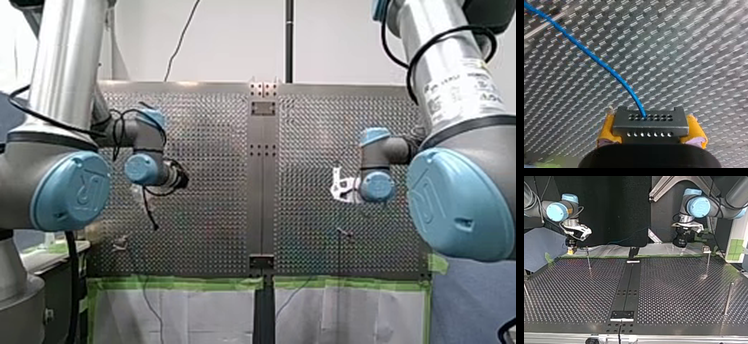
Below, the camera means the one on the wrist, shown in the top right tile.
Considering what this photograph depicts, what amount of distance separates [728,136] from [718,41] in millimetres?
197

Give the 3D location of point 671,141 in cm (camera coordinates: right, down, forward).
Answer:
(2.0, 3.3, 12.0)

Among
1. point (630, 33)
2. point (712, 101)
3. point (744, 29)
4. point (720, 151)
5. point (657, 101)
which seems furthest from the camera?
point (720, 151)

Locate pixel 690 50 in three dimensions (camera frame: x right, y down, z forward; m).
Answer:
(0.082, -0.049, 0.311)

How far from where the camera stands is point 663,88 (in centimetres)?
35.8

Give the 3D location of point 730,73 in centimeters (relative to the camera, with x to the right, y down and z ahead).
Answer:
(14.5, -1.6, 31.7)

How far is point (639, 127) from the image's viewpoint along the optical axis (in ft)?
0.381

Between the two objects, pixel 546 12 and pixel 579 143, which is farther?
pixel 579 143

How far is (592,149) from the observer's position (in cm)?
48.9

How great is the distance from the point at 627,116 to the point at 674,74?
0.748 ft

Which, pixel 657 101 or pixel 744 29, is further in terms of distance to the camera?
pixel 657 101

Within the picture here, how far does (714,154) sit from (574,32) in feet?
1.155

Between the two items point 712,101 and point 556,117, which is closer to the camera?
point 712,101

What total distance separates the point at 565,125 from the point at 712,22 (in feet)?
1.157

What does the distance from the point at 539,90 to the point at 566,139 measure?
137mm

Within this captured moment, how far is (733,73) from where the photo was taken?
0.317 meters

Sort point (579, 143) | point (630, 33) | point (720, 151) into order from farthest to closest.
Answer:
1. point (579, 143)
2. point (720, 151)
3. point (630, 33)

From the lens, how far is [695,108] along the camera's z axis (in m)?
0.369

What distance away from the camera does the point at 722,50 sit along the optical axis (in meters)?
0.300

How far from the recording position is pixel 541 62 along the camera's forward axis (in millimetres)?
378

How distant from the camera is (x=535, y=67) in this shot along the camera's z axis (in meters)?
0.387

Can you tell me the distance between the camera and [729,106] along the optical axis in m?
0.351

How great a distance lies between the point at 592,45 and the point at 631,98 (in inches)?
4.46
